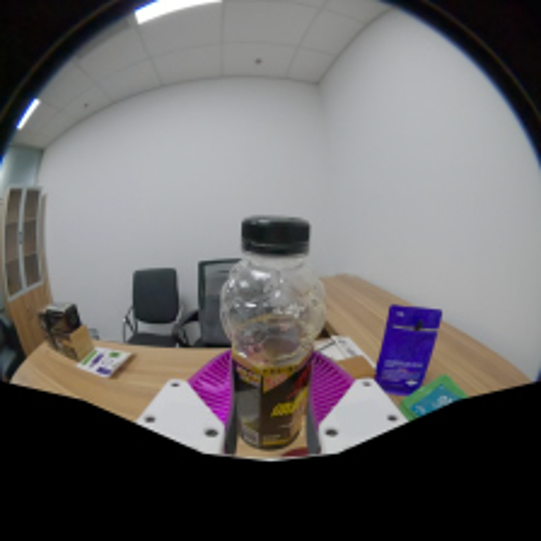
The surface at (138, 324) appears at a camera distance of 152.8 centimeters.
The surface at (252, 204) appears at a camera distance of 158.5 centimeters.
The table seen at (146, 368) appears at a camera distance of 44.4 centimeters.
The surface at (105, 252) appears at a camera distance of 144.0 centimeters.
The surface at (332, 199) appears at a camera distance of 165.9 centimeters.
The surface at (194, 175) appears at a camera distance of 146.8 centimeters.
